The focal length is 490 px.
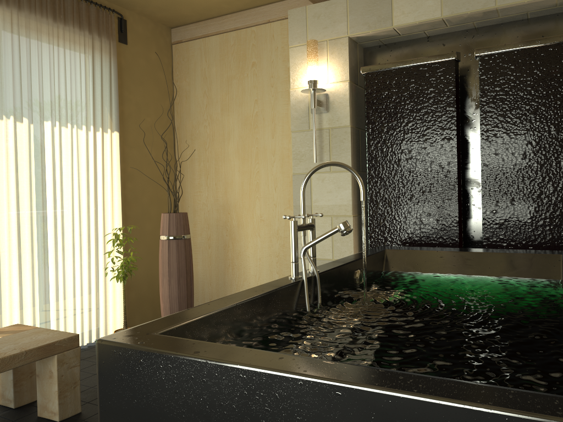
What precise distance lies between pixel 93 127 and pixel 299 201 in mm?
1661

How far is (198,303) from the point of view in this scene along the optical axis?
445 cm

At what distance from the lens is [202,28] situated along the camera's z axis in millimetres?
4336

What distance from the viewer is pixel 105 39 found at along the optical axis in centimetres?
380

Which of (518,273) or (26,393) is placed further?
(26,393)

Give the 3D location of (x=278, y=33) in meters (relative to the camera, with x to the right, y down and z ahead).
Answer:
(-0.02, -1.39, 3.97)

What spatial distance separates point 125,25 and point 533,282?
354 centimetres

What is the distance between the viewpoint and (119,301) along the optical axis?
3.88 meters

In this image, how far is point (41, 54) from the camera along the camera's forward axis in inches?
130

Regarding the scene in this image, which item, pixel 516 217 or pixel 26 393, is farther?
pixel 516 217

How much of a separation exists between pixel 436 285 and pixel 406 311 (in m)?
0.56

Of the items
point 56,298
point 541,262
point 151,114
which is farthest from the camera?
point 151,114

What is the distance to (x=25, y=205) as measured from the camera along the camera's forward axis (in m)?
3.19

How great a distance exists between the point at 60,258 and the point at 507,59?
3.20 meters

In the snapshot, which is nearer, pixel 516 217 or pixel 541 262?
pixel 541 262

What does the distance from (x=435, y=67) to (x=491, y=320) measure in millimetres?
1923

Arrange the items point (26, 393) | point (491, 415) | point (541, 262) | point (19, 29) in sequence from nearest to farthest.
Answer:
point (491, 415)
point (541, 262)
point (26, 393)
point (19, 29)

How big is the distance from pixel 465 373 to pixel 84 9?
362 centimetres

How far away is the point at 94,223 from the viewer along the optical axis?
12.1 feet

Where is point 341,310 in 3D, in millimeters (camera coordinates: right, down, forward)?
(226, 401, 1833)

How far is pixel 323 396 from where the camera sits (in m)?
0.86

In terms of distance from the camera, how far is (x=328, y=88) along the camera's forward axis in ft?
11.2

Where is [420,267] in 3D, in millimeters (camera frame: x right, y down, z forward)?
(762, 349, 2666)
